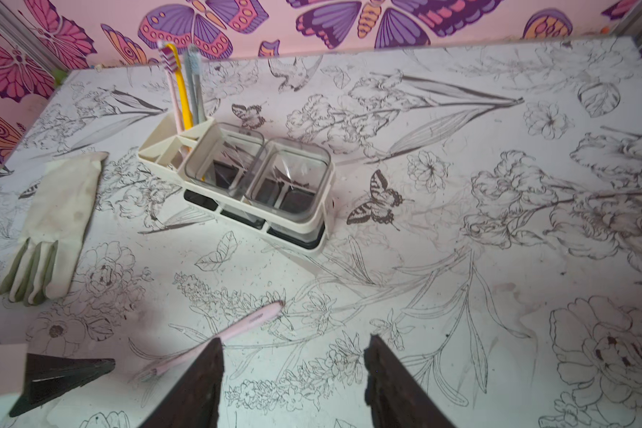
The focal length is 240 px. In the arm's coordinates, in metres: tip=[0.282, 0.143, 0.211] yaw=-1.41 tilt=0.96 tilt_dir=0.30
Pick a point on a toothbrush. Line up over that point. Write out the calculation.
Toothbrush: at (267, 312)
Where the gripper would land: (331, 351)
Offset right in the image ≈ -0.072 m
Offset up in the image ≈ 0.038 m
Image right, in the arm's axes = (cos(yaw), sin(yaw)) = (cos(-1.41), sin(-1.41)) = (0.160, -0.987)
Image up, in the arm's axes = (-sin(yaw), cos(yaw)) = (0.987, 0.160)
Move = offset right × image right + offset up × image up = -0.072 × (0.160, -0.987) + 0.038 × (0.987, 0.160) = (0.026, 0.077) m
New position = tip + move = (0.282, 0.143) + (0.026, 0.077) = (0.308, 0.220) m
Distance to move = √(0.026² + 0.077²) = 0.081 m
Lined up already (within 0.02 m)? 0.081 ≥ 0.02, so no
